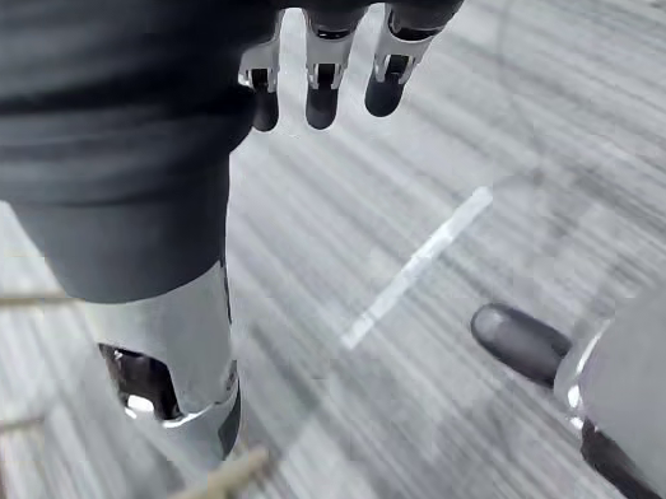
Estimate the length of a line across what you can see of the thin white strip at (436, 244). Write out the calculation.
True span ≈ 31.7 cm
Edge pixels: (343, 345), (488, 190)
Apparent span = √((488 - 343)² + (345 - 190)²) = 212 px
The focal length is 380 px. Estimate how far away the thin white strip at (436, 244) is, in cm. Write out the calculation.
Depth = focal length × true span / apparent span = 380 × 31.7 / 212 = 56.8 cm
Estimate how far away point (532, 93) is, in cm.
56.3
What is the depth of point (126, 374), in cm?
6.3
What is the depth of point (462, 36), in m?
0.63
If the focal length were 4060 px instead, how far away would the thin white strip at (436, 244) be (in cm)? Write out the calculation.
Depth = focal length × true span / apparent span = 4060 × 31.7 / 212 = 607.1 cm
